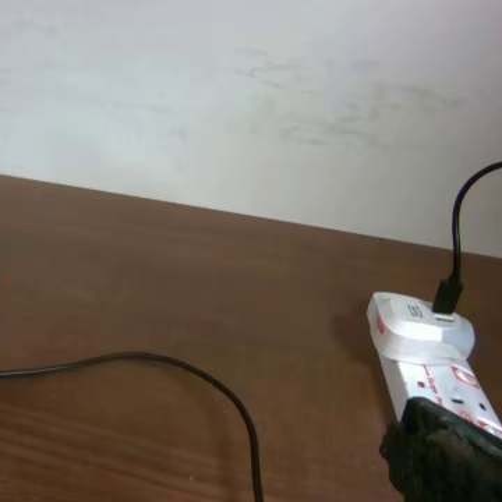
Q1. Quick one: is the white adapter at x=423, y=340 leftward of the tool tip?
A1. no

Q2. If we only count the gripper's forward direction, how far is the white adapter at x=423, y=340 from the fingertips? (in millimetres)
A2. 206 millimetres

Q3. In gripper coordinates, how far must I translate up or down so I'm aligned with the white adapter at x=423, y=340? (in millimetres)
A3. 129 millimetres down

